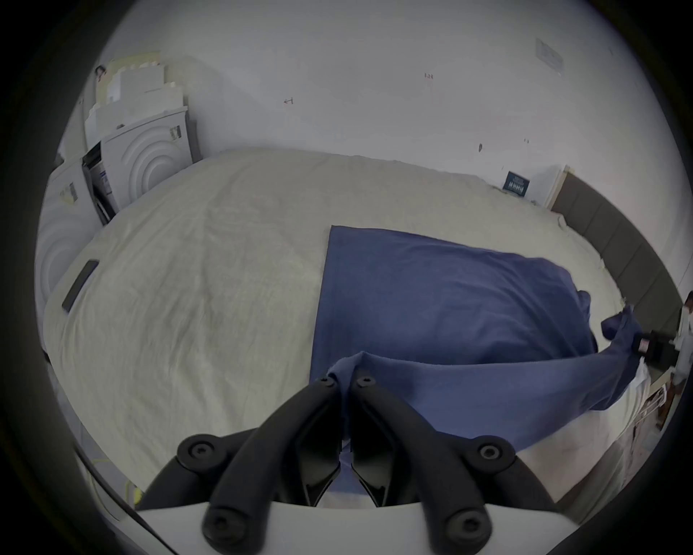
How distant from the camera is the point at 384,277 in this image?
0.957 ft

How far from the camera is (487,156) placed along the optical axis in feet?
2.575

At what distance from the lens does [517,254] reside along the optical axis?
348mm

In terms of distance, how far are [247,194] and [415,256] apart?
424 millimetres

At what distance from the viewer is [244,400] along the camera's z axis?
0.542 ft

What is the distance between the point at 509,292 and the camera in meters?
0.290

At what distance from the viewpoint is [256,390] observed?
0.174 m

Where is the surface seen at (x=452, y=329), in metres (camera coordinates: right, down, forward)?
(0.137, 0.066, 0.238)

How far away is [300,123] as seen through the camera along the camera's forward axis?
81.6cm

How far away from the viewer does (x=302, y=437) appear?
0.182 feet

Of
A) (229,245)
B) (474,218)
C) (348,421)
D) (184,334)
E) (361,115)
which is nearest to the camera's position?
(348,421)

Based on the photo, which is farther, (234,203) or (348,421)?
(234,203)

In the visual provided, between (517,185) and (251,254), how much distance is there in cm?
136.2

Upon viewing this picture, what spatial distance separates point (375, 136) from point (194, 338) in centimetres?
103.9

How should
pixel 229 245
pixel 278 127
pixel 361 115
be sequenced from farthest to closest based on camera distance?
pixel 278 127
pixel 361 115
pixel 229 245

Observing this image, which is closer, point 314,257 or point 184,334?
point 184,334

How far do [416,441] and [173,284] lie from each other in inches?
14.16

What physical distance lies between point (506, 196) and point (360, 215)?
0.841m

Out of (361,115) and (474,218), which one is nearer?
(474,218)

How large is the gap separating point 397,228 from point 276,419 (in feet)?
1.237

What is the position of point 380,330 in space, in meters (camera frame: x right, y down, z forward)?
(0.039, 0.061, 0.233)

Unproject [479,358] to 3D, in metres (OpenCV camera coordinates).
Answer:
(0.166, 0.101, 0.209)

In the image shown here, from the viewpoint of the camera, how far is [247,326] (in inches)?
8.77
